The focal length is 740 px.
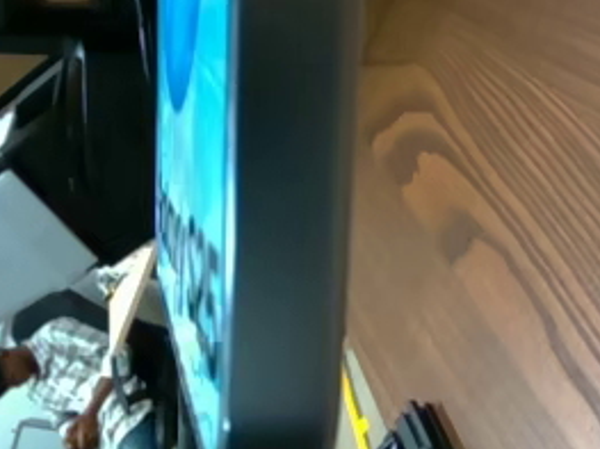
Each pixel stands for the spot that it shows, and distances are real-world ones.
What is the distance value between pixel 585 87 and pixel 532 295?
0.466 feet

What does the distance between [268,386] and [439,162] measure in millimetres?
627

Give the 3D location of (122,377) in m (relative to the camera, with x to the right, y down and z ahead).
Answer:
(-0.606, 0.519, 2.445)

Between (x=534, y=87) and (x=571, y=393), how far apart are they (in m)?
0.23

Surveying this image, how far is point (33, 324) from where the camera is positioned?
245.5 centimetres

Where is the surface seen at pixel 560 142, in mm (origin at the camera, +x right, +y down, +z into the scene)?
(174, -55, 528)

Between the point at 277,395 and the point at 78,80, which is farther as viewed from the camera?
the point at 78,80

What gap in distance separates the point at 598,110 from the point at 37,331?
227.4 centimetres

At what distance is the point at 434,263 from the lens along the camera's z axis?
24.80 inches

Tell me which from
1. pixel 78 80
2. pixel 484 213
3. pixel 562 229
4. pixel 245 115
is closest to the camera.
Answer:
pixel 245 115

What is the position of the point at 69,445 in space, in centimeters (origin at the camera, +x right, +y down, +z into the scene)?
(-77.6, 74.6, 239.6)

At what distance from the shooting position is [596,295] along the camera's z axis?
1.529ft

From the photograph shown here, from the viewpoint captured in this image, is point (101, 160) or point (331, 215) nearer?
point (331, 215)

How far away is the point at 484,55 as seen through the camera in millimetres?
634

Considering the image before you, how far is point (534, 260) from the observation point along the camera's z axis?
0.52 metres

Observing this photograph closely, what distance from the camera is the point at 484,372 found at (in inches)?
21.16

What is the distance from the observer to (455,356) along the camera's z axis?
575 mm

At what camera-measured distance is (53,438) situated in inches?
121.26

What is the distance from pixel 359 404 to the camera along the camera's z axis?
0.69m

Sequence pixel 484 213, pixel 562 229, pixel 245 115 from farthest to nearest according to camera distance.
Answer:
1. pixel 484 213
2. pixel 562 229
3. pixel 245 115

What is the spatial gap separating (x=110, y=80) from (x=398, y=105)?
0.55 meters

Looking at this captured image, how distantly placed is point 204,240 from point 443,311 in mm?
562

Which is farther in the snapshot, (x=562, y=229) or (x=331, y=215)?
(x=562, y=229)
